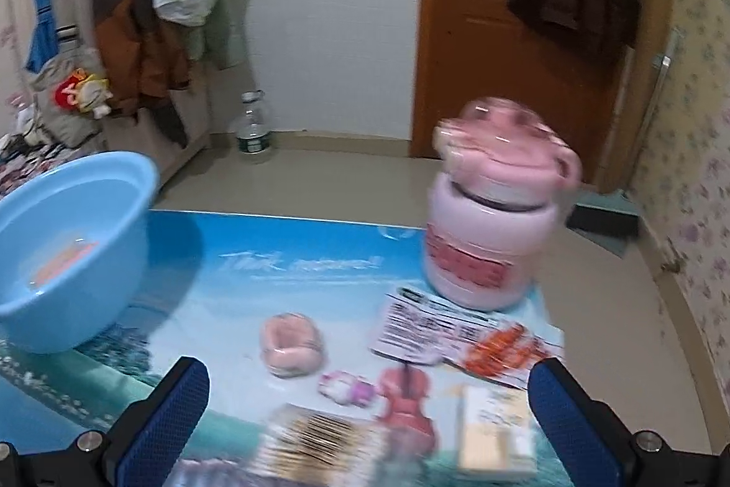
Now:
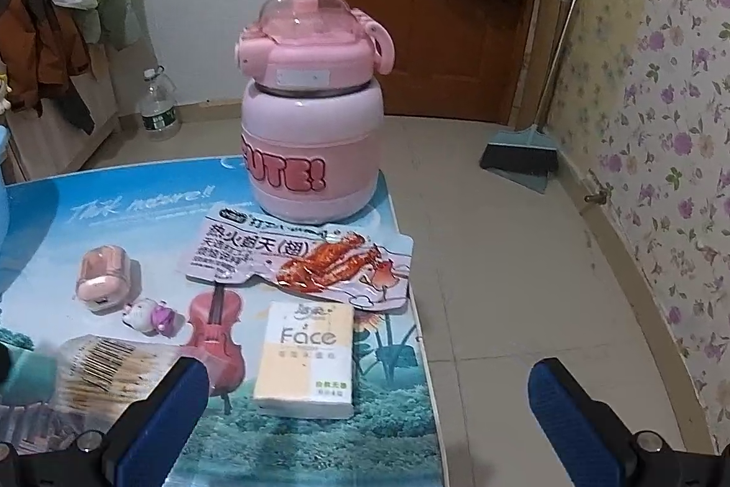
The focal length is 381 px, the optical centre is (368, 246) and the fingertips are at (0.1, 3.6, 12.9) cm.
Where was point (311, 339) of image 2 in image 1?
[503, 420]
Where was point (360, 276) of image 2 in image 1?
[527, 364]
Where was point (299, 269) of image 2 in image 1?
[482, 355]
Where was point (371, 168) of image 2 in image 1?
[532, 266]
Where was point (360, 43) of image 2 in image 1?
[552, 166]
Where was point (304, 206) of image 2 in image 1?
[482, 297]
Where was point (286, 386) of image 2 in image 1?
[487, 459]
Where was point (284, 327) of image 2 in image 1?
[481, 409]
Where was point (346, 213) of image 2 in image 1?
[508, 303]
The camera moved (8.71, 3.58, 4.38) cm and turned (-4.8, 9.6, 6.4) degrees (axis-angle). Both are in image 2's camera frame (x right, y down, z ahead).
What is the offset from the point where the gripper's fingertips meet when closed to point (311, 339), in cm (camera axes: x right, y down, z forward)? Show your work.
In image 1: (503, 420)
Lens distortion: too large to triangulate
Depth ≈ 18.6 cm
Right of the camera ≈ -2.9 cm
Down from the camera ≈ 4.7 cm
From the fingertips = (right, down, depth) - fingertips = (-2.9, 4.7, 18.6) - (0.1, 3.6, 12.9) = (-3.0, 1.1, 5.7) cm
Would closing now pinch that exact spot? no
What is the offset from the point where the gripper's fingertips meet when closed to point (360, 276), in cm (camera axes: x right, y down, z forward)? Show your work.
In image 1: (527, 364)
Lens distortion: too large to triangulate
Depth ≈ 23.5 cm
Right of the camera = (x - centre x) * depth / focal length = (360 - 368) * 23.5 / 381 = -0.5 cm
Down from the camera = (y - centre y) * depth / focal length = (276 - 246) * 23.5 / 381 = 1.9 cm
From the fingertips = (right, down, depth) - fingertips = (-0.5, 1.9, 23.5) - (0.1, 3.6, 12.9) = (-0.6, -1.7, 10.6) cm
Would closing now pinch that exact spot? no
